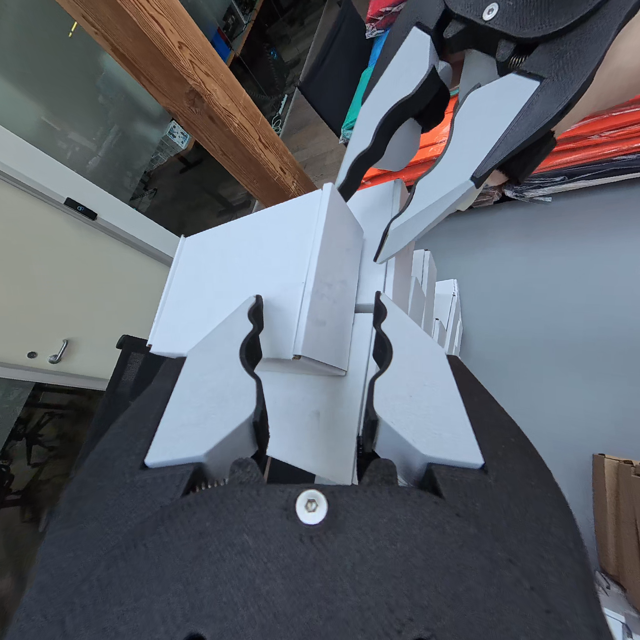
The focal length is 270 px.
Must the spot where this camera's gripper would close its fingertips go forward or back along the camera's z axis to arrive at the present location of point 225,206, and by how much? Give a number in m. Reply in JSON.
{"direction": "forward", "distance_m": 2.746}

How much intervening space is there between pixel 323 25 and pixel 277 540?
5032 millimetres

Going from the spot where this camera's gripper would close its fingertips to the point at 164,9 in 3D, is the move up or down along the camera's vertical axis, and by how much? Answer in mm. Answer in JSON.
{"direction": "up", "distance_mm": 788}

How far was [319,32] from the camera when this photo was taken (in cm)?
339.6

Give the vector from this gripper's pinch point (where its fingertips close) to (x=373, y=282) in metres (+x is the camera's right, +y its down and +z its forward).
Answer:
(0.037, -0.011, 0.031)

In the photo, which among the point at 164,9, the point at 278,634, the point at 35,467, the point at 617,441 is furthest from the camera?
the point at 35,467

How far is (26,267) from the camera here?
1469 mm

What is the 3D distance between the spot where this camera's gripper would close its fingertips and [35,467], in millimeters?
4736

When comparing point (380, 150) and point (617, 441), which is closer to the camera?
point (380, 150)

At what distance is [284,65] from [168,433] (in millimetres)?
4675

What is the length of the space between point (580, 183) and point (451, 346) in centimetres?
48.6

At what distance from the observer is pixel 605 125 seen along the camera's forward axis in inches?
17.59

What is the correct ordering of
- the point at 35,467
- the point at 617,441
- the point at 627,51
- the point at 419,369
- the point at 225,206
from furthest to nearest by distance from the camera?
the point at 35,467 > the point at 225,206 > the point at 617,441 > the point at 627,51 > the point at 419,369

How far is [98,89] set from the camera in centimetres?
167.9

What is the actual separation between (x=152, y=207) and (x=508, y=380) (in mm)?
5325

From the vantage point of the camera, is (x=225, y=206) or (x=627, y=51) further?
(x=225, y=206)

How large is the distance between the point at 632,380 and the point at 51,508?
171.86 inches

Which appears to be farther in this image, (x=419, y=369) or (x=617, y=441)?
(x=617, y=441)

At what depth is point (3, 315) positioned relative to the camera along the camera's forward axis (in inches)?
55.39

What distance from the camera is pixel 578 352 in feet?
1.57

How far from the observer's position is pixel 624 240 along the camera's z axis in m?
0.50

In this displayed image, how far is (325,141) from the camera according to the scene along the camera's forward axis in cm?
246.6

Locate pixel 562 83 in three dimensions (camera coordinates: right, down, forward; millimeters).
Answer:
(97, -94, 107)

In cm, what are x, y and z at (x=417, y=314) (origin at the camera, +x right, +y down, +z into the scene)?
(8.7, -0.5, 23.9)

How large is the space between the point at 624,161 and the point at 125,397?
115.5 cm

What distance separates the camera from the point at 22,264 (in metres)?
1.45

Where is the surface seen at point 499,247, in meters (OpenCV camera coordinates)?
(0.411, -0.165, 0.614)
